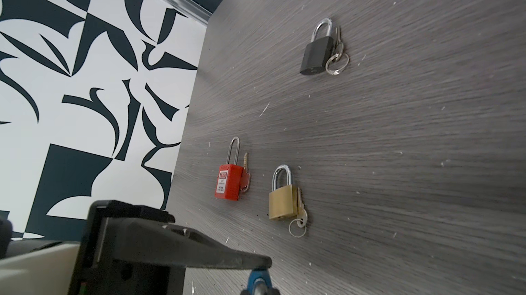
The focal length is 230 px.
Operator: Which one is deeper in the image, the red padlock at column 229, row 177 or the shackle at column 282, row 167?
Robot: The red padlock
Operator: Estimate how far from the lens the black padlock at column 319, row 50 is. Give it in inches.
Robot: About 8.9 in
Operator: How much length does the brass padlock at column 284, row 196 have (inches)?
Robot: About 2.2 in
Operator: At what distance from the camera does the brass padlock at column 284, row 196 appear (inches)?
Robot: About 8.8 in
